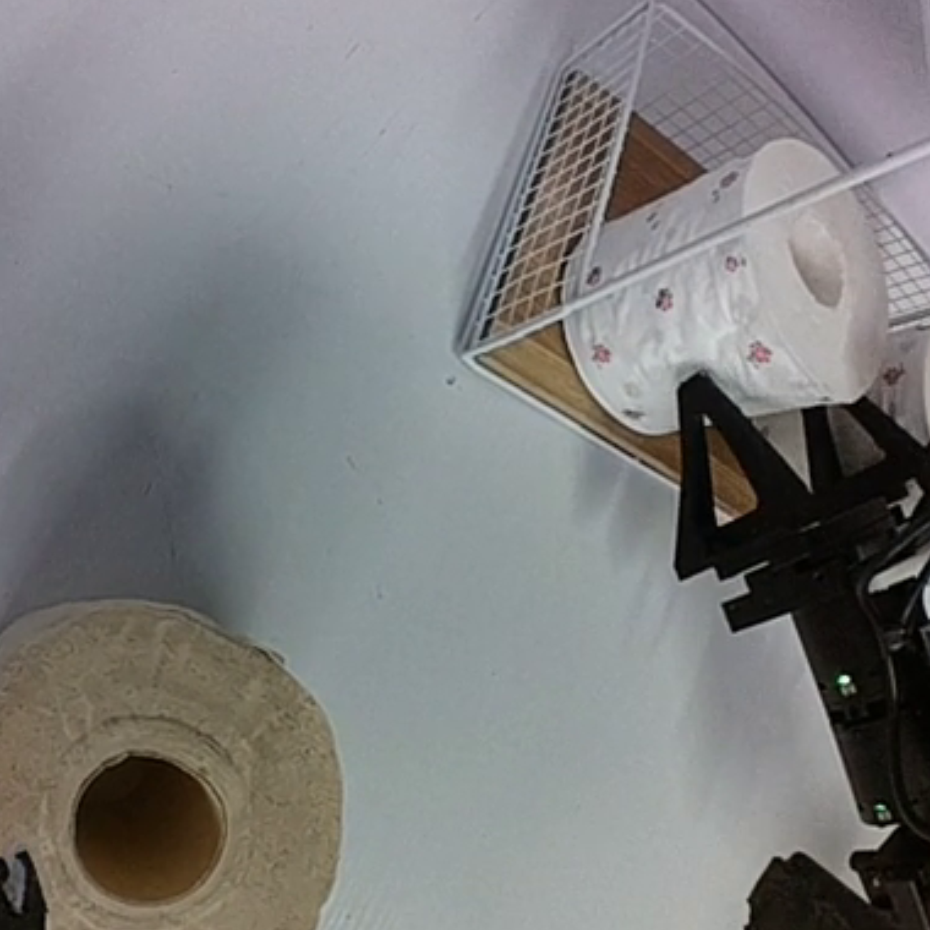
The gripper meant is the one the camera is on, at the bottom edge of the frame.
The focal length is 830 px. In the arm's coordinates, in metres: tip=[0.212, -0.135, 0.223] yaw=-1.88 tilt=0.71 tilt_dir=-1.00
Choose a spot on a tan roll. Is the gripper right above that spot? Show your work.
Tan roll: pixel (143, 811)
Going straight down, the gripper lands at: (171, 738)
Offset right in the image ≈ -0.005 m
Offset up in the image ≈ -0.025 m
Image right, in the arm's axes = (cos(yaw), sin(yaw)) = (cos(-1.88), sin(-1.88)) = (-0.304, -0.953)
Image up, in the arm's axes = (-sin(yaw), cos(yaw)) = (0.953, -0.304)
Move = offset right · image right + offset up · image up = -0.005 · (-0.304, -0.953) + (-0.025) · (0.953, -0.304) = (-0.022, 0.012) m
Goal = tip + move = (0.212, -0.135) + (-0.022, 0.012) = (0.190, -0.123) m
Distance to move = √((-0.022)² + 0.012²) = 0.025 m
Lined up (within 0.02 m)? 0.025 ≥ 0.02, so no
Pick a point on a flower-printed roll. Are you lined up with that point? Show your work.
Flower-printed roll: pixel (718, 285)
Going straight down, the gripper lands at: (171, 738)
Offset right in the image ≈ 0.196 m
Offset up in the image ≈ 0.146 m
Image right, in the arm's axes = (cos(yaw), sin(yaw)) = (cos(-1.88), sin(-1.88)) = (-0.304, -0.953)
Image up, in the arm's axes = (-sin(yaw), cos(yaw)) = (0.953, -0.304)
Move = offset right · image right + offset up · image up = 0.196 · (-0.304, -0.953) + 0.146 · (0.953, -0.304) = (0.080, -0.231) m
Goal = tip + move = (0.212, -0.135) + (0.080, -0.231) = (0.292, -0.366) m
Distance to move = √(0.080² + (-0.231)²) = 0.244 m
Lined up (within 0.02 m)? 0.244 ≥ 0.02, so no
